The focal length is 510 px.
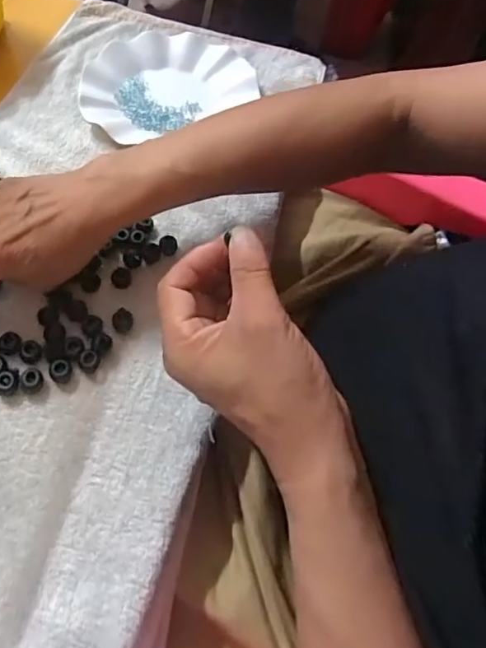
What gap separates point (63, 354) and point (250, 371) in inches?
5.98

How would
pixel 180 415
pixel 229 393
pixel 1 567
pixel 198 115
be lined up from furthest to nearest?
pixel 198 115, pixel 180 415, pixel 1 567, pixel 229 393

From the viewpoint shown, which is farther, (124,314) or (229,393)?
(124,314)

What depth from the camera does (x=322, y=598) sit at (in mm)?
290

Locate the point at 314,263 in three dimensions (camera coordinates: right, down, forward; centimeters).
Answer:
(6.1, -6.2, 49.9)

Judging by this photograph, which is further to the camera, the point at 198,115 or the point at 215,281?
the point at 198,115

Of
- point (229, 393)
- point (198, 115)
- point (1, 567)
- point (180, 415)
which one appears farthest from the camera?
point (198, 115)

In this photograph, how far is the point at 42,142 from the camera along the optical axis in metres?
0.440

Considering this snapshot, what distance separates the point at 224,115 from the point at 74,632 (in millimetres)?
319

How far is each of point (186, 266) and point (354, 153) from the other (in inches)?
6.72

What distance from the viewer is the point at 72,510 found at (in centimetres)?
34.4

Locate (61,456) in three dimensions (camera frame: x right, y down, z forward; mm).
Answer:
(-120, 79, 352)

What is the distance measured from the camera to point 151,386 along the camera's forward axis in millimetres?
380

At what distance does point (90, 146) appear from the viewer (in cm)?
45.0

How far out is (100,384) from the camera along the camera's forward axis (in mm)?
373

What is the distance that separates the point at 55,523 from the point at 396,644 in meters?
0.179

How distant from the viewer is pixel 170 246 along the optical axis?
0.420 m

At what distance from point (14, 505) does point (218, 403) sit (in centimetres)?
14.7

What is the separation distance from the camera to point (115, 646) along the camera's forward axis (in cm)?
32.8

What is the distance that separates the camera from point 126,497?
13.91 inches

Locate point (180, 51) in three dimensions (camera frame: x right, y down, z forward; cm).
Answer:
(-6.5, -30.6, 51.6)

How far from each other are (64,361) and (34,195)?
0.118 m
